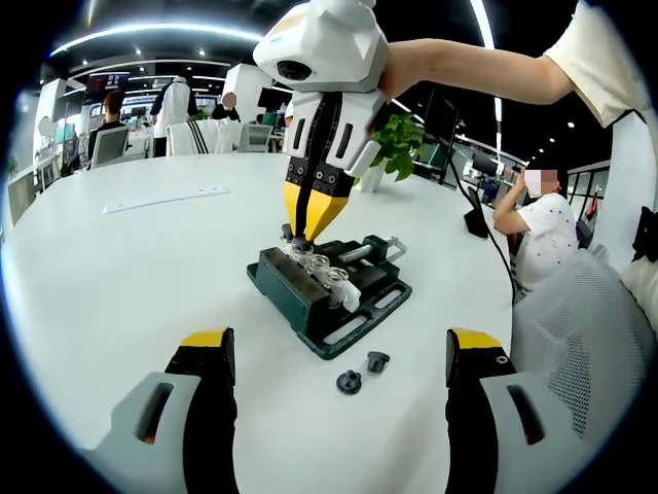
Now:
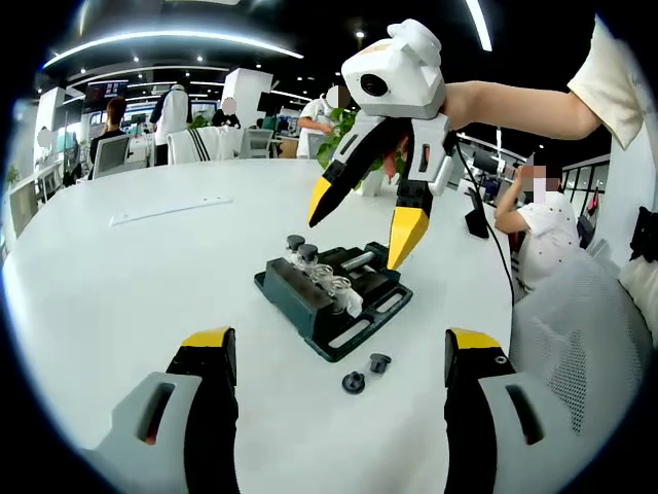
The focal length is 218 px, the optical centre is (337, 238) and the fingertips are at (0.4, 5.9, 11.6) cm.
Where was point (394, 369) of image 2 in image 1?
[392, 368]
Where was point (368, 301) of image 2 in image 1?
[366, 295]
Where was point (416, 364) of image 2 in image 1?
[415, 364]
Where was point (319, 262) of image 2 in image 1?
[315, 253]
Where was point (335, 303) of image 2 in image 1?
[331, 296]
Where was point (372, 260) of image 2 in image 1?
[371, 254]
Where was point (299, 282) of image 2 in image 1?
[293, 272]
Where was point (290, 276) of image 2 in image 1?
[284, 266]
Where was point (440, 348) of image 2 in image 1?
[441, 347]
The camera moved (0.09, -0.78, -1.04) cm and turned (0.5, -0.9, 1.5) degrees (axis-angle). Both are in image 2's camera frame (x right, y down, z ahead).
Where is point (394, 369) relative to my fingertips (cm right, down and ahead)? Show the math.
Same point in image 1: (392, 368)
Lens distortion: too large to triangulate
Depth by eye ≈ 16.6 cm
Right of the camera ≈ 5.1 cm
Down from the camera ≈ 11.8 cm
From the fingertips = (right, down, depth) - fingertips = (5.1, 11.8, 16.6) - (0.4, 5.9, 11.6) = (4.7, 5.9, 5.0) cm
Would the fingertips close on that exact spot? no
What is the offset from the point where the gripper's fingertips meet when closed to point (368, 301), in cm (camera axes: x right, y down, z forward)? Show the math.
Same point in image 1: (366, 295)
Lens distortion: small
Corrected for the turn = (366, 295) rotated by (-0.5, 0.9, -1.5) degrees = (371, 296)
Parallax in y = 296 - 301 = -5 px, too small to triangulate
Depth by eye ≈ 23.0 cm
Right of the camera ≈ 3.4 cm
Down from the camera ≈ 6.9 cm
From the fingertips = (right, down, depth) - fingertips = (3.4, 6.9, 23.0) - (0.4, 5.9, 11.6) = (3.0, 1.0, 11.4) cm
Would the fingertips close on that exact spot? no
